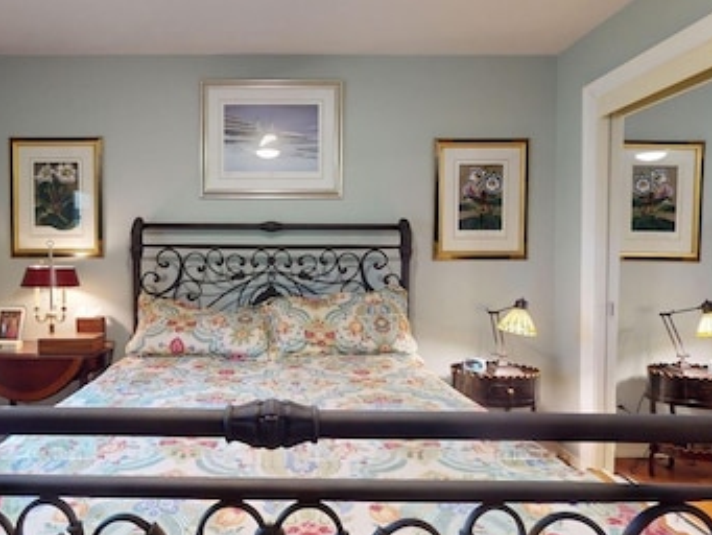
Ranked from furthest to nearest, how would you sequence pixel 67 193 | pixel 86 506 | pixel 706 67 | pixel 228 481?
1. pixel 67 193
2. pixel 706 67
3. pixel 86 506
4. pixel 228 481

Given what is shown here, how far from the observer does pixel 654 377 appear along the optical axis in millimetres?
2841

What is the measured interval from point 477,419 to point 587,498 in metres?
0.20

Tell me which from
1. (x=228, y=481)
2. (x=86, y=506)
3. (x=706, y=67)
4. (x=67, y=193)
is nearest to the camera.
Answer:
(x=228, y=481)

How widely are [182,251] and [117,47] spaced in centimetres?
128

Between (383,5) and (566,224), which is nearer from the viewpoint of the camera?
(383,5)

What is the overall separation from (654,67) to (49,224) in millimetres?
3352

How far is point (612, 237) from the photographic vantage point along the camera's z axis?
2.97 metres

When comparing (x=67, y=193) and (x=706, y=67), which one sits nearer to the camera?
(x=706, y=67)

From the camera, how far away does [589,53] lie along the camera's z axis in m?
3.07

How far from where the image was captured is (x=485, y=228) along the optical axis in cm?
333

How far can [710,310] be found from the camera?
107 inches

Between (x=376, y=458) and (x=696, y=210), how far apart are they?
93.7 inches

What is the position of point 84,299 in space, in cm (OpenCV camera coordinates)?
(-172, 20, 293)

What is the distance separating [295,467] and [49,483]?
657mm

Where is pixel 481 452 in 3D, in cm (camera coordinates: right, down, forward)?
(31, 49, 140)

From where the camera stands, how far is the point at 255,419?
0.69m

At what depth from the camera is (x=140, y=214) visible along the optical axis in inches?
118

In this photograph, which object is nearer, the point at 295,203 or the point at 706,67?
the point at 706,67

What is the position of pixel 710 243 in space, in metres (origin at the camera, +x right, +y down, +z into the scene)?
(1.69, -0.12, 2.81)

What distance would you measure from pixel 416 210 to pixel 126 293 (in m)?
1.90

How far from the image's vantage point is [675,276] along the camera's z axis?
2.97 metres

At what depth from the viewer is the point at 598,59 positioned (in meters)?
3.00
